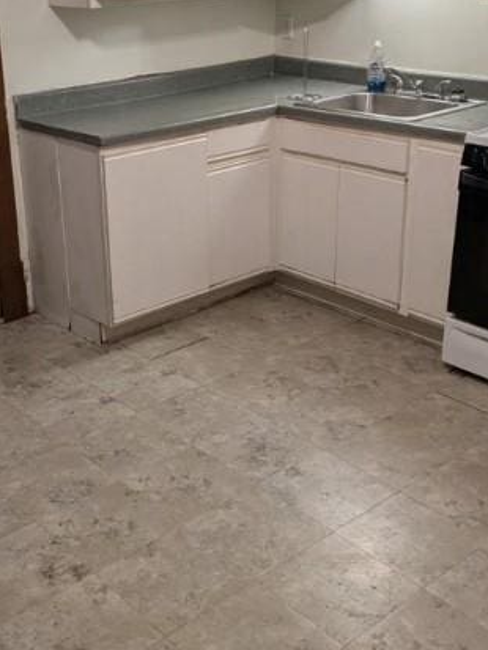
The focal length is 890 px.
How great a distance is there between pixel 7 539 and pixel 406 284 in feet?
6.26

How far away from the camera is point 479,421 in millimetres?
3179

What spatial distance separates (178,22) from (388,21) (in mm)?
977

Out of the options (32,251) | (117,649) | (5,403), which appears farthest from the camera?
(32,251)

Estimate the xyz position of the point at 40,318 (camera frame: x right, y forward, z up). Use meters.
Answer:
(-0.93, 4.00, 0.03)

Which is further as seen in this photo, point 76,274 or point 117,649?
point 76,274

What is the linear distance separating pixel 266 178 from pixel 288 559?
6.58 feet

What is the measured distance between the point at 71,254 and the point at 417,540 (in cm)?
188

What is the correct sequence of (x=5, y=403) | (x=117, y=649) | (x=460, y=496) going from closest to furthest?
1. (x=117, y=649)
2. (x=460, y=496)
3. (x=5, y=403)

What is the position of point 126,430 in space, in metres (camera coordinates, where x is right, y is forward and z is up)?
(-0.41, 3.10, -0.36)

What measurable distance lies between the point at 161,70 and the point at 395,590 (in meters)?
2.72

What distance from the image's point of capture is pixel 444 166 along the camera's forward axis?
3.39 metres

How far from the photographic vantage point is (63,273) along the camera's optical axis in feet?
12.4

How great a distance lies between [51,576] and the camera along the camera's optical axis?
2408 mm

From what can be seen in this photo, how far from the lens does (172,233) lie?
3.71 meters

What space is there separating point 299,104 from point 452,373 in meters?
1.33

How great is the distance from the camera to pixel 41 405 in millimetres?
3265

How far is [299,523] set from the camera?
264 centimetres

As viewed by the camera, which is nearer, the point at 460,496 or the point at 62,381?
the point at 460,496

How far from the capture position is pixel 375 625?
7.45ft

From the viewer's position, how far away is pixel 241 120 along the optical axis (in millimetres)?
3807

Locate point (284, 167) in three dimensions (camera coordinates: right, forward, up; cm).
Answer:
(18, 401, 71)

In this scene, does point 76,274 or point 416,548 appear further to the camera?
point 76,274
